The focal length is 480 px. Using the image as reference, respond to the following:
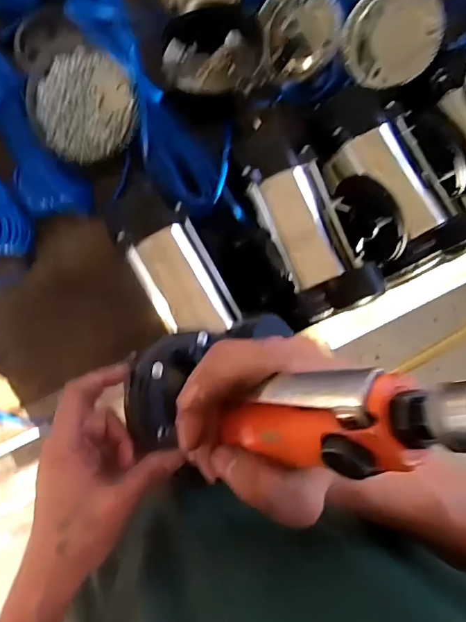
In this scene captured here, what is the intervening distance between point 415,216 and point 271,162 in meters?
0.177

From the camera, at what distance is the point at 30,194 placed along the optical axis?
56.9 cm

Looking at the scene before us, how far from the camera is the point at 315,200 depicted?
56.9 cm

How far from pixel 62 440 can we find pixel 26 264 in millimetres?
351

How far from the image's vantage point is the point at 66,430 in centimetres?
32.3

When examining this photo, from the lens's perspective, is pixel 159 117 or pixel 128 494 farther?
pixel 159 117

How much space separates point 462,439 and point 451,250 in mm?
413

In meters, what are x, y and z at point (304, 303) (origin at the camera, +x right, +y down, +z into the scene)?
(0.078, -0.009, 0.539)

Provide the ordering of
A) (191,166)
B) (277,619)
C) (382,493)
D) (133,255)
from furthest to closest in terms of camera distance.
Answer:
1. (191,166)
2. (133,255)
3. (382,493)
4. (277,619)

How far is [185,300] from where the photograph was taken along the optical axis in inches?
21.26

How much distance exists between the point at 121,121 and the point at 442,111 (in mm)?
391

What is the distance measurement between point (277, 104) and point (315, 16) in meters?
0.115

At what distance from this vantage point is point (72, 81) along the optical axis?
22.62 inches

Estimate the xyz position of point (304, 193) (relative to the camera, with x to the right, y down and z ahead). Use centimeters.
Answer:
(8.3, -13.9, 57.1)

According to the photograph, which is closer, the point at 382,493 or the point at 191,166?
the point at 382,493

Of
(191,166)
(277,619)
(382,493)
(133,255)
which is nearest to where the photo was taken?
(277,619)

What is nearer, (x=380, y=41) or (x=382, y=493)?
(x=382, y=493)

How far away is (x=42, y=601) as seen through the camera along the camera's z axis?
0.287 metres

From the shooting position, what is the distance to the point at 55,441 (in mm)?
323

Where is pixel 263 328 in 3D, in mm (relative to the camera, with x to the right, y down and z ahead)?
(26, 16, 431)

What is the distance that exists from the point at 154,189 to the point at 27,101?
191 millimetres

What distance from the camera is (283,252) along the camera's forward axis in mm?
549

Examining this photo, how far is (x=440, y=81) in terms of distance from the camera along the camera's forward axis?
588 millimetres
